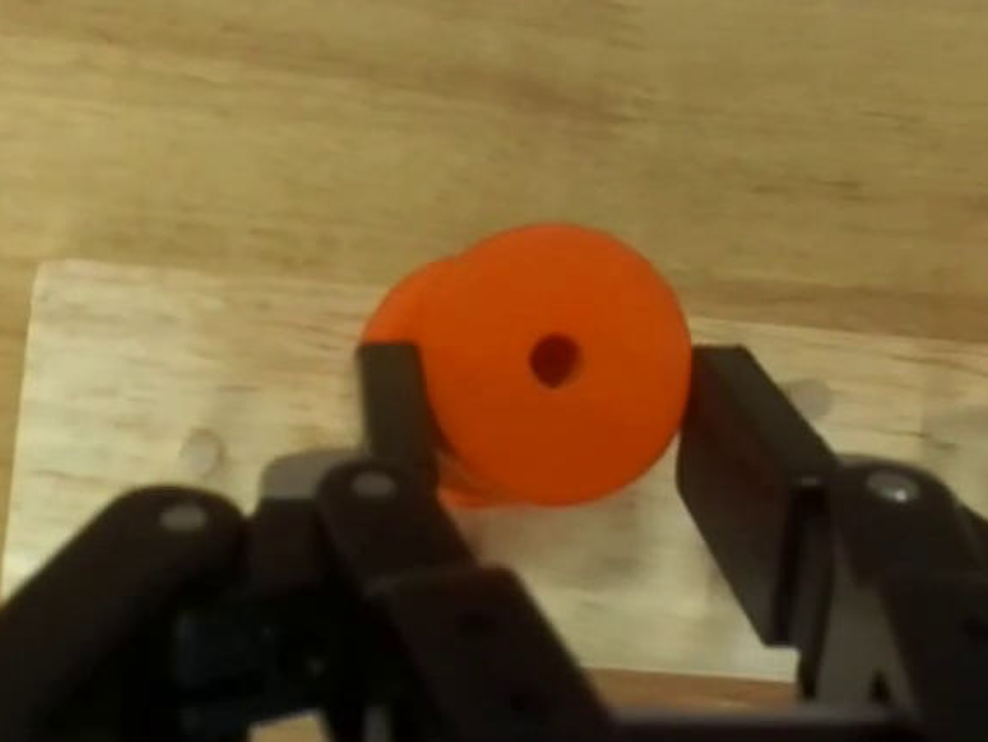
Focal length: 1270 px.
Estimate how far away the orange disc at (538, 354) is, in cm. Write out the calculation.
True size ≈ 3.5 cm
Opposite edges: (479, 243), (611, 493)
Apparent size = √((611 - 479)² + (493 - 243)²) = 283 px
Depth = focal length · true size / apparent size = 1270 · 3.5 / 283 = 15.7 cm
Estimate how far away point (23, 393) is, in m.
0.20
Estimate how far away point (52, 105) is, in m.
0.20
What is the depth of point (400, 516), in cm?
12.0
